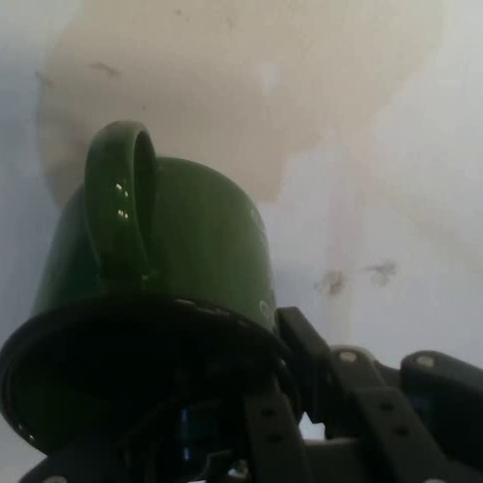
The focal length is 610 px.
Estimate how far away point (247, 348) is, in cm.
14.3
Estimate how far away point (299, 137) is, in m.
0.24
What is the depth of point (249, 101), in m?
0.24
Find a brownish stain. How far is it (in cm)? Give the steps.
Position in the image: (245, 91)
Edges: (39, 102), (389, 102)
Size in the image = 389 - 39 = 350 px
Actual size ≈ 13.7 cm
Depth = focal length * actual size / size in the image = 610 * 13.7 / 350 = 23.9 cm
